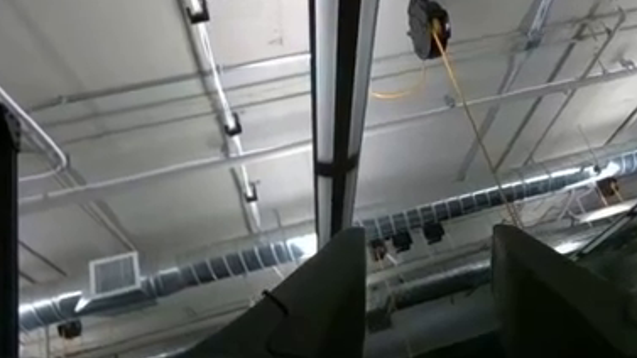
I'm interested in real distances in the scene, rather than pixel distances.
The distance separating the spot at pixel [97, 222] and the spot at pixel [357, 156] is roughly 210.0 cm.
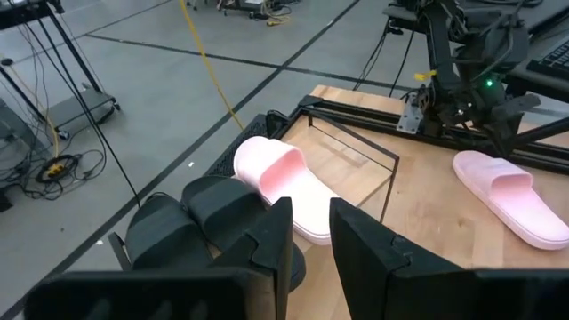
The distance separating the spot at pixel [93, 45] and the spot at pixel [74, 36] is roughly 62.5 cm.
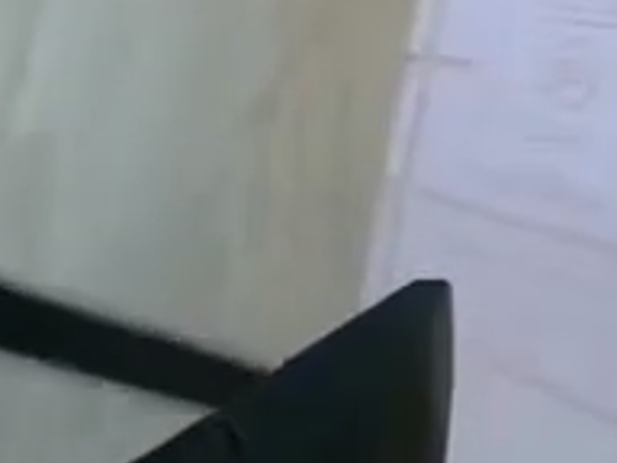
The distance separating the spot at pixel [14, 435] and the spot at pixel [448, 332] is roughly 29.6 cm.
